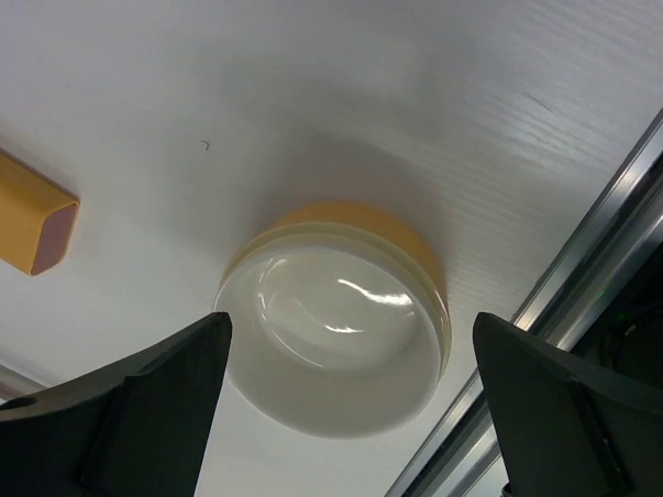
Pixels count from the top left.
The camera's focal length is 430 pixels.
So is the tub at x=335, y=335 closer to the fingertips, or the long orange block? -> The tub
